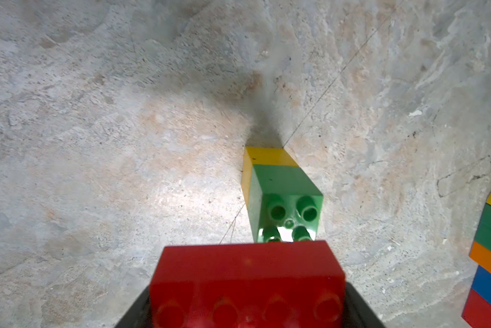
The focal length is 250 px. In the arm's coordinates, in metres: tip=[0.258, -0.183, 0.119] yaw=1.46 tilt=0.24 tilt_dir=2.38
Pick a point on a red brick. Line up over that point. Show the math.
Red brick: at (245, 266)
Where the gripper would land: (249, 293)
Error right in the picture ≈ -0.003 m
Error up in the picture ≈ 0.015 m
Picture right, in the arm's axes = (cos(yaw), sin(yaw)) = (cos(1.46), sin(1.46)) = (0.111, 0.994)
Picture up, in the arm's axes = (-sin(yaw), cos(yaw)) = (-0.994, 0.111)
Move = error right * picture right + error up * picture up = -0.003 * (0.111, 0.994) + 0.015 * (-0.994, 0.111) = (-0.015, -0.001) m
Target = tip + move = (0.258, -0.183) + (-0.015, -0.001) = (0.243, -0.184) m
Distance to move = sqrt((-0.015)^2 + (-0.001)^2) = 0.015 m
Lined up before the move (within 0.02 m)? 0.015 < 0.02, so yes
